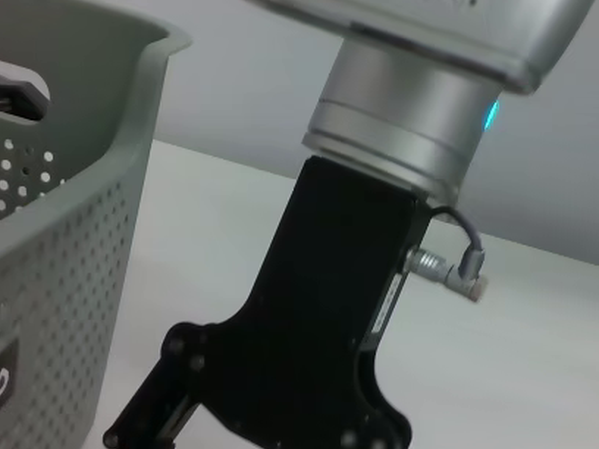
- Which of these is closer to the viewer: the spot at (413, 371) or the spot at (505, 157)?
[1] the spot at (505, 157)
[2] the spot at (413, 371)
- 2
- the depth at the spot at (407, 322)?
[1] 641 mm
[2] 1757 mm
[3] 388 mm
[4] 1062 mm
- 1
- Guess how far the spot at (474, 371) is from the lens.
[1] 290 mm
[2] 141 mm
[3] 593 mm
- 3
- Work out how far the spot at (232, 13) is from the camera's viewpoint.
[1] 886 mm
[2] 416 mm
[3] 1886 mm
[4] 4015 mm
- 1
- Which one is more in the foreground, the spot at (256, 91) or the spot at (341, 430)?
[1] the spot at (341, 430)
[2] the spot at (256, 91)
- 1
